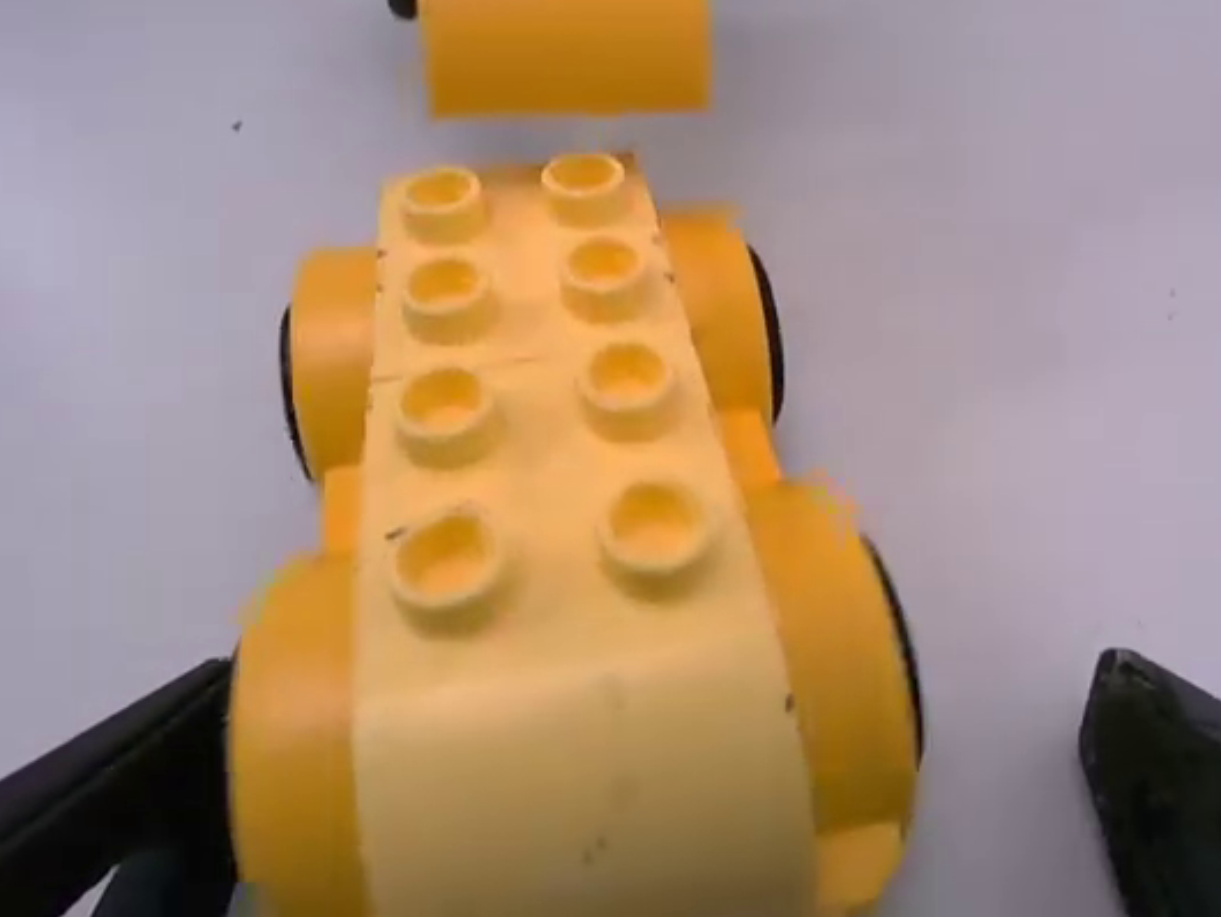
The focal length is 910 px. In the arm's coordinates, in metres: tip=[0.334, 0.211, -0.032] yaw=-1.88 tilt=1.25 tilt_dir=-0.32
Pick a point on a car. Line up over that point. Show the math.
Car: pixel (533, 415)
Going straight down, the gripper lands at: (670, 708)
Offset right in the image: about -0.012 m
Offset up in the image: about 0.013 m
Image right, in the arm's axes = (cos(yaw), sin(yaw)) = (cos(-1.88), sin(-1.88)) = (-0.304, -0.953)
Image up, in the arm's axes = (-sin(yaw), cos(yaw)) = (0.953, -0.304)
Move = offset right * image right + offset up * image up = -0.012 * (-0.304, -0.953) + 0.013 * (0.953, -0.304) = (0.016, 0.007) m
New position = tip + move = (0.334, 0.211) + (0.016, 0.007) = (0.350, 0.218) m
Distance to move = sqrt(0.016^2 + 0.007^2) = 0.017 m
Lined up before moving (within 0.02 m)? 0.017 < 0.02, so yes
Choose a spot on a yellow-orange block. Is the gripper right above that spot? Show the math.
Yellow-orange block: pixel (565, 10)
Going straight down, the gripper lands at: (670, 708)
Offset right in the image: about -0.011 m
Offset up in the image: about 0.055 m
Image right, in the arm's axes = (cos(yaw), sin(yaw)) = (cos(-1.88), sin(-1.88)) = (-0.304, -0.953)
Image up, in the arm's axes = (-sin(yaw), cos(yaw)) = (0.953, -0.304)
Move = offset right * image right + offset up * image up = -0.011 * (-0.304, -0.953) + 0.055 * (0.953, -0.304) = (0.056, -0.006) m
New position = tip + move = (0.334, 0.211) + (0.056, -0.006) = (0.390, 0.205) m
Distance to move = sqrt(0.056^2 + (-0.006)^2) = 0.056 m
Lined up (within 0.02 m)? 0.056 >= 0.02, so no
